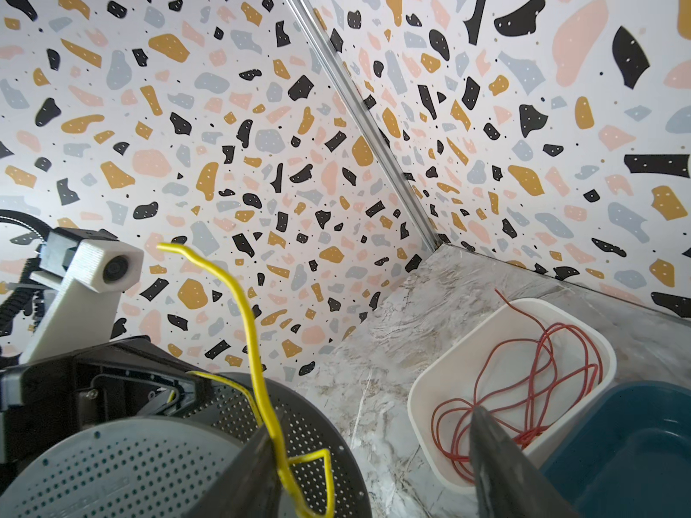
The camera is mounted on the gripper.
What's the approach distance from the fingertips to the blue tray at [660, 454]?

10.8 cm or so.

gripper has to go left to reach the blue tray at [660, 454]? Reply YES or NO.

NO

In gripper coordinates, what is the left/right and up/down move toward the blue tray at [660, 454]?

Go 27.8 cm right and 20.3 cm down.

